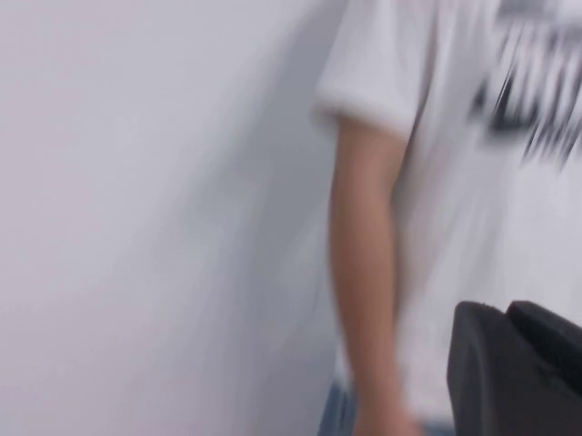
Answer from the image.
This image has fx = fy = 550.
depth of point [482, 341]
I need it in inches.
Along the camera's viewing axis, point [482, 341] is 3.6 inches out.
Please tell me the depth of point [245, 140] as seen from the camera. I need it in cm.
In this image, the depth of point [245, 140] is roughly 71.2 centimeters.
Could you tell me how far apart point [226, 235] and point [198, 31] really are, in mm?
Between point [226, 235] and point [198, 31], the distance is 259 millimeters.
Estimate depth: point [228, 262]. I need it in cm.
From where the picture was taken, point [228, 262] is about 75.2 centimeters away.
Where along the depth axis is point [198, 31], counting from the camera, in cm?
From where the picture was taken, point [198, 31] is about 65.7 centimeters away.
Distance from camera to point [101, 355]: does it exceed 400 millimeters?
Yes
